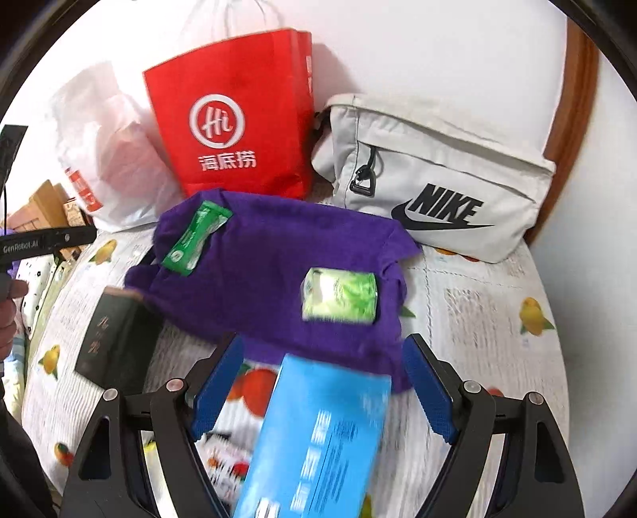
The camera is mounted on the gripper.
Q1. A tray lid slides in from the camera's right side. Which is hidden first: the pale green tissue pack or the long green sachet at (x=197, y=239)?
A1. The pale green tissue pack.

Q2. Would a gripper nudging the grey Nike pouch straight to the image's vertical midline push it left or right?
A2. Left.

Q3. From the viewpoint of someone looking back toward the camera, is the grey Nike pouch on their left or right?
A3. Left.

